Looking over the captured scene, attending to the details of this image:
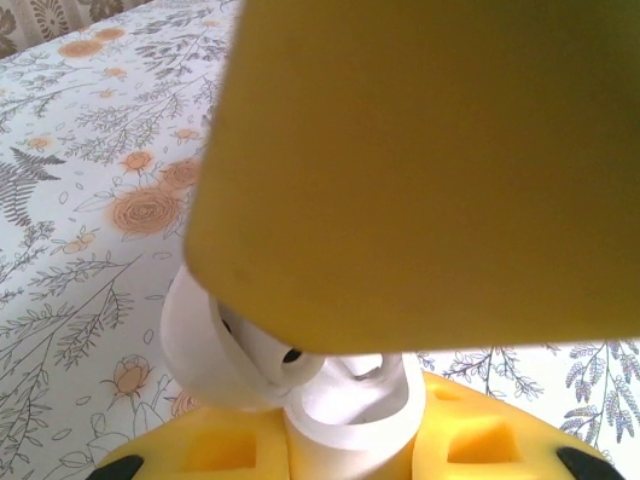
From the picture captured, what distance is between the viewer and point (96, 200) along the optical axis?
1.032 ft

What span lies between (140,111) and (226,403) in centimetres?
37.4

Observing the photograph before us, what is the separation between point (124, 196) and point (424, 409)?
0.288 metres

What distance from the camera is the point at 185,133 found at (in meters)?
0.371

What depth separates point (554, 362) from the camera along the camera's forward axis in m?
0.235

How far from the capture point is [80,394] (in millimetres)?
220

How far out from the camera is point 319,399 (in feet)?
0.229

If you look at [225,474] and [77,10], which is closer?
[225,474]

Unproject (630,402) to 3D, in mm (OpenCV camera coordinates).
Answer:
(149, 78, 220)

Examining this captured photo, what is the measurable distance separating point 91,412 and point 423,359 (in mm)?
156

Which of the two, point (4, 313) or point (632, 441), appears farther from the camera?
point (4, 313)

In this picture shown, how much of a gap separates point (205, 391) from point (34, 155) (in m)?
0.352

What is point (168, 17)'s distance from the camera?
1.755 feet

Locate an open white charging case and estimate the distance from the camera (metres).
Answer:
(348, 420), 0.071 metres

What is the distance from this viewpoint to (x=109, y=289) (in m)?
0.263

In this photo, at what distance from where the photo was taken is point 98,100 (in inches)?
15.83

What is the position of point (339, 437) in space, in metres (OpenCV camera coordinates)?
(0.003, 0.027, 0.066)
